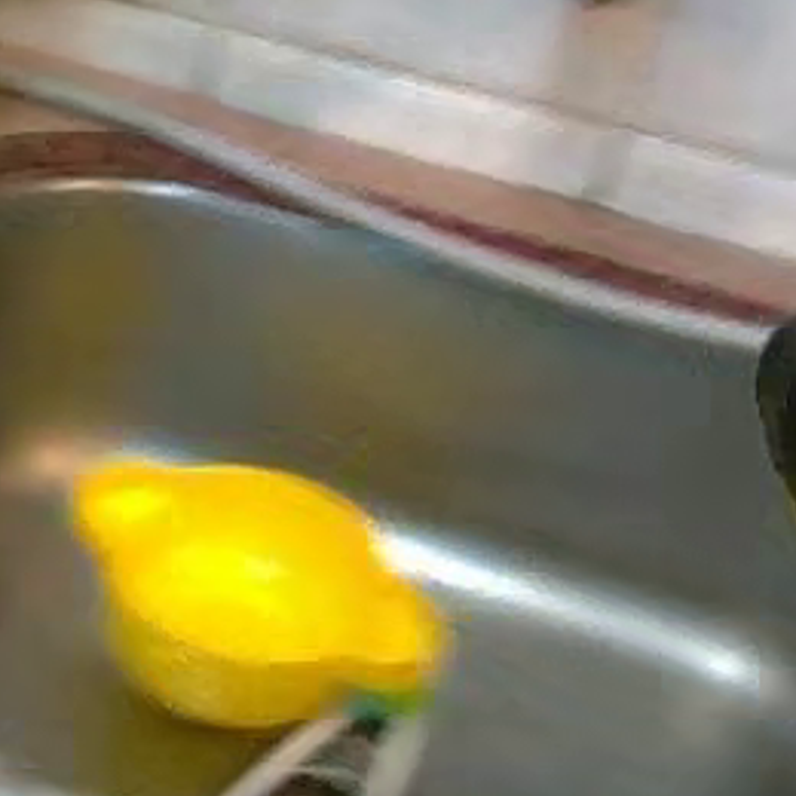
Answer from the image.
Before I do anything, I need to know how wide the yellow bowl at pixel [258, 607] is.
11.0 cm.
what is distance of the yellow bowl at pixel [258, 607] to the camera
44.4 cm.
